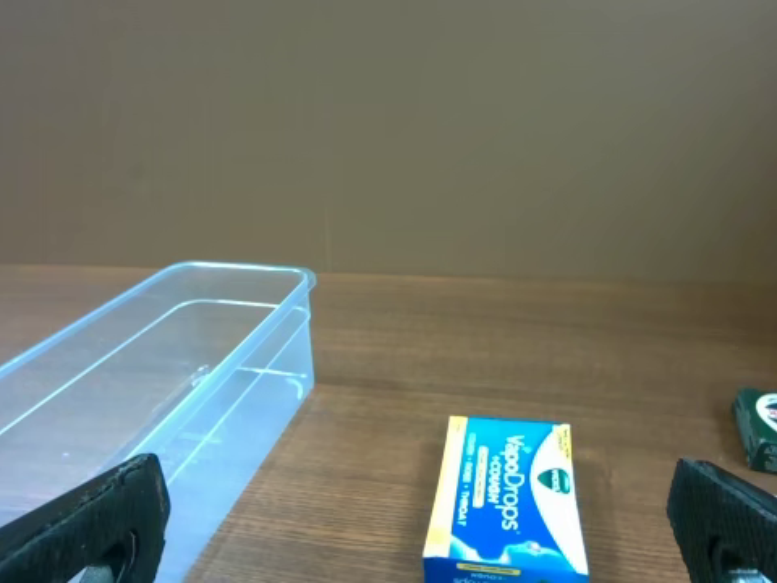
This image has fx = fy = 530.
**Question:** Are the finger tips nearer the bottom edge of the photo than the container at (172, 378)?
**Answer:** Yep

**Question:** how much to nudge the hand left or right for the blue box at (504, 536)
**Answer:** Right: 3.6 cm

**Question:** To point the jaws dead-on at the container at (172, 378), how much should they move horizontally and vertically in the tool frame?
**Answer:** Left: 21.7 cm; down: 17.5 cm

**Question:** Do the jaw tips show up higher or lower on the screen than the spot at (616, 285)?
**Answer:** Lower

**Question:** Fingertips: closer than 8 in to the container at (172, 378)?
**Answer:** Nope

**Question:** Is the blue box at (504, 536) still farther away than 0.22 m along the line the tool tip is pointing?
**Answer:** Nope

